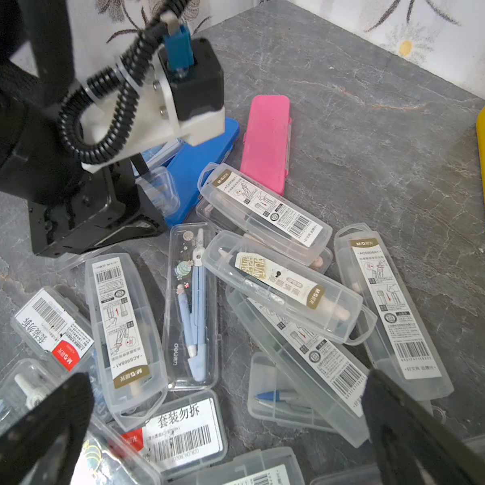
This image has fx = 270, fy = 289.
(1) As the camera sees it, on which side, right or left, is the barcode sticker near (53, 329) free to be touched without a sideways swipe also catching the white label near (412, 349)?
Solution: left
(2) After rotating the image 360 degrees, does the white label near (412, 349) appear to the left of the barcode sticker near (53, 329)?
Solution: no
